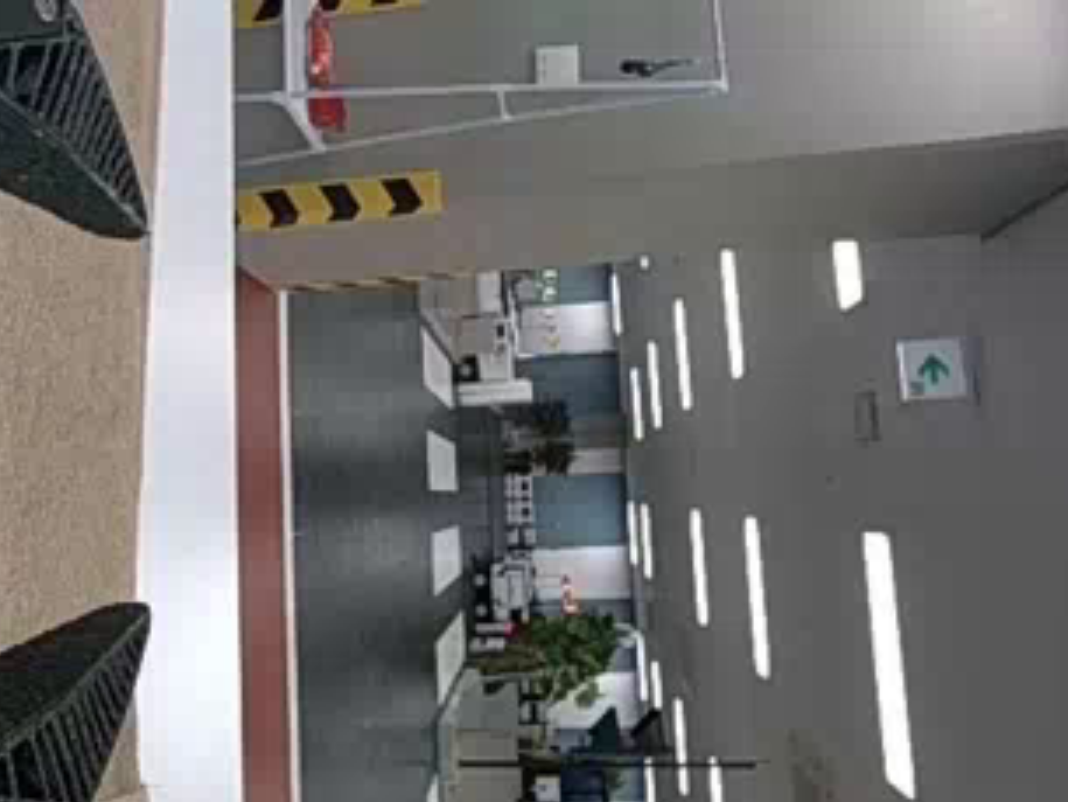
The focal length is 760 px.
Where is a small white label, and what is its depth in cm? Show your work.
Location: (933, 358)
Edges: (902, 372), (965, 366)
Span in the image = sqrt((965 - 902)^2 + (372 - 366)^2) = 63 px
Physical span: about 22.6 cm
Distance from the camera = focal length * physical span / span in the image = 760 * 22.6 / 63 = 272.6 cm
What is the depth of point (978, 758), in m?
2.95
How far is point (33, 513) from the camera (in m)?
0.38
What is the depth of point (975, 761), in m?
2.99
